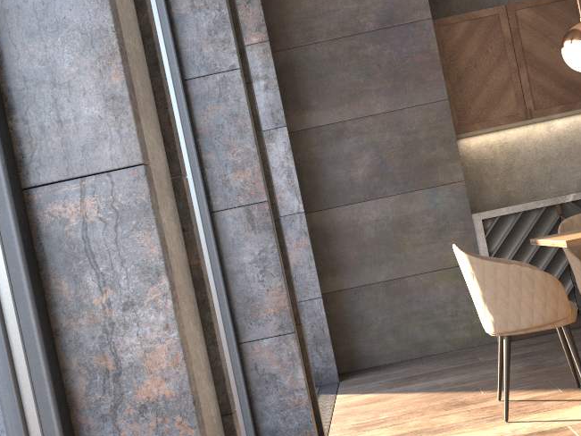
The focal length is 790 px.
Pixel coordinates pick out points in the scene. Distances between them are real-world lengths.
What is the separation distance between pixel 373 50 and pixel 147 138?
4.15 meters

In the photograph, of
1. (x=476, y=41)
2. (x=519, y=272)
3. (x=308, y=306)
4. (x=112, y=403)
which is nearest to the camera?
(x=112, y=403)

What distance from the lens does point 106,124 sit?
5.43 ft

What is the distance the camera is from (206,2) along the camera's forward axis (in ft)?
11.8

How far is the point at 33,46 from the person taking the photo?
1.67 meters

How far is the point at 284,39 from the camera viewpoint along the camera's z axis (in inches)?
229

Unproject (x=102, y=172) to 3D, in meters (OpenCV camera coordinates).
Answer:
(-0.39, -0.09, 1.66)

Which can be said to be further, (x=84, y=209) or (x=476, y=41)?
(x=476, y=41)

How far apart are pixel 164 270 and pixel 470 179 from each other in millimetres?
4822

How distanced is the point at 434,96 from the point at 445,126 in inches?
9.3

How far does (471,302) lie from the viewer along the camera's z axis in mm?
5643

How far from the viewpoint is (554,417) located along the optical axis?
134 inches

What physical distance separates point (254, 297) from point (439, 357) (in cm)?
240

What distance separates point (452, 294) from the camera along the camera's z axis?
223 inches

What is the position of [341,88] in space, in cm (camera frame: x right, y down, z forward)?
(37, -94, 577)

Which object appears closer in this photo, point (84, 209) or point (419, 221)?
point (84, 209)

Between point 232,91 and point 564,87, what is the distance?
3174 mm

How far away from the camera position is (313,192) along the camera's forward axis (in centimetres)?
578

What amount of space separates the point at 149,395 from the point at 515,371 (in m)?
3.35

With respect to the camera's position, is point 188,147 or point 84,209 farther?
point 188,147

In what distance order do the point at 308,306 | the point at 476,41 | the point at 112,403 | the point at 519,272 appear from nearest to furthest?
the point at 112,403, the point at 519,272, the point at 308,306, the point at 476,41

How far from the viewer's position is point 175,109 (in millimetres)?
3483

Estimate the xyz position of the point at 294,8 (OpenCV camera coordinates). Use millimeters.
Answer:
(31, -1518, 5817)
